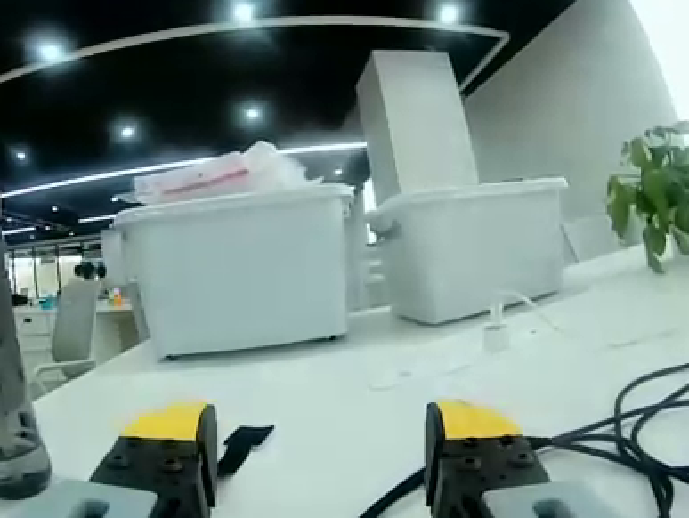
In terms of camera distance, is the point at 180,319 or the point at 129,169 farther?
the point at 129,169

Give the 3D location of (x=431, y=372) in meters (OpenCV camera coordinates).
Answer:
(0.101, 0.133, 0.415)

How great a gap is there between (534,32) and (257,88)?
9.667 feet

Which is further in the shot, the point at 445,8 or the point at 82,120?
the point at 82,120

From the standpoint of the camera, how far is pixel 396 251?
0.730 metres

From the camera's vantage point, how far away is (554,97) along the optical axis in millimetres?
2810

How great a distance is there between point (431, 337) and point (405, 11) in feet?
9.906

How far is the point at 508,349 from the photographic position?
43.6 cm

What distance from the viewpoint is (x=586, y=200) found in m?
2.684

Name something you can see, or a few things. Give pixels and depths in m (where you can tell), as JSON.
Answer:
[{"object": "black Velcro strap", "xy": [244, 445], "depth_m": 0.278}, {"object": "potted plant", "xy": [675, 196]}, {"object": "black data cable", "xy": [666, 435]}]

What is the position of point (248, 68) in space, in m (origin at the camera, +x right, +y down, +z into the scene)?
(-0.921, -1.831, 3.210)

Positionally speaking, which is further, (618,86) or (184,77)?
(184,77)

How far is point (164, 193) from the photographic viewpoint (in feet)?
2.216

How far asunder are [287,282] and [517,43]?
3743mm

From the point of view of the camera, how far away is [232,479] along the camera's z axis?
0.733 feet

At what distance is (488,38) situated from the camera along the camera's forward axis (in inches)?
121.24

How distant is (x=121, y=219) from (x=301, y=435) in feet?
1.643

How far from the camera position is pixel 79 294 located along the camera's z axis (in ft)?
4.920
